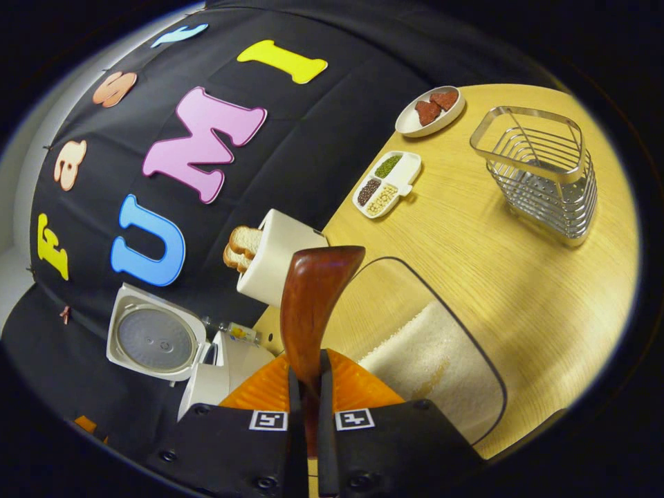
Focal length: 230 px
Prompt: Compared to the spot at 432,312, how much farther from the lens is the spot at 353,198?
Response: The spot at 353,198 is 30.0 cm farther back.

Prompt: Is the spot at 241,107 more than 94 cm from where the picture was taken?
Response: no

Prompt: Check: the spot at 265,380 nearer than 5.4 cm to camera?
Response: no

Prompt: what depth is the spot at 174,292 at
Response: About 66.7 cm from the camera.

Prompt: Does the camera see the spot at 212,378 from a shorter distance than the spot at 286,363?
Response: no

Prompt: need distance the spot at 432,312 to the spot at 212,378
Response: That's roughly 26.0 cm.

